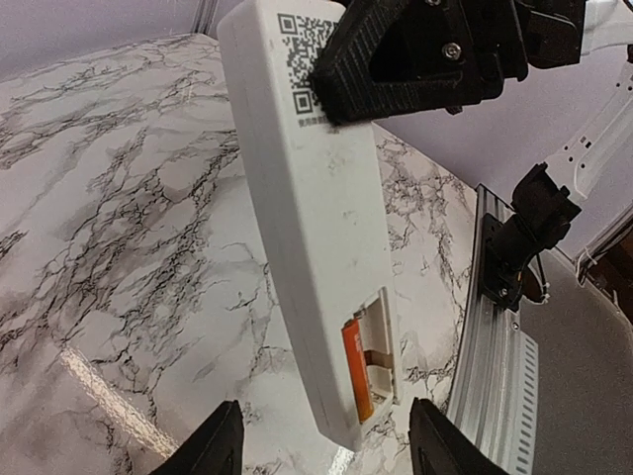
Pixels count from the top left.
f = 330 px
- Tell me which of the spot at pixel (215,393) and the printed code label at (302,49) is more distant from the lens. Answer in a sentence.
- As for the spot at pixel (215,393) and the printed code label at (302,49), the farther away is the spot at pixel (215,393).
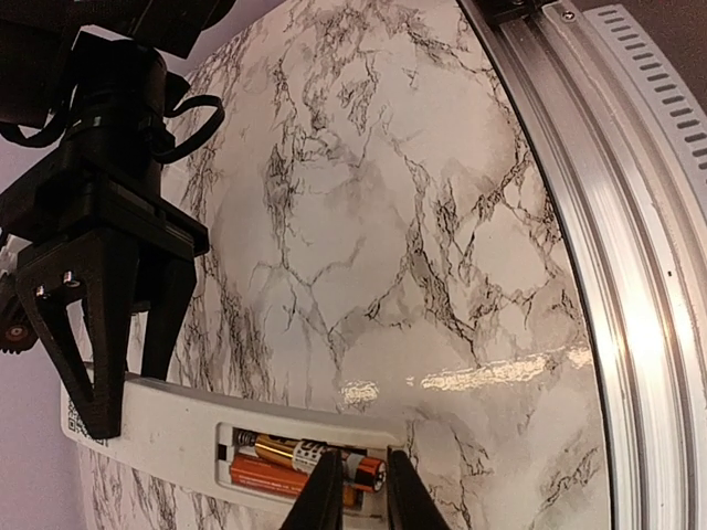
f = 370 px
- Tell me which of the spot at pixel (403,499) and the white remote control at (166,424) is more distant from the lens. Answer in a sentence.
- As for the spot at pixel (403,499) and the white remote control at (166,424), the farther away is the white remote control at (166,424).
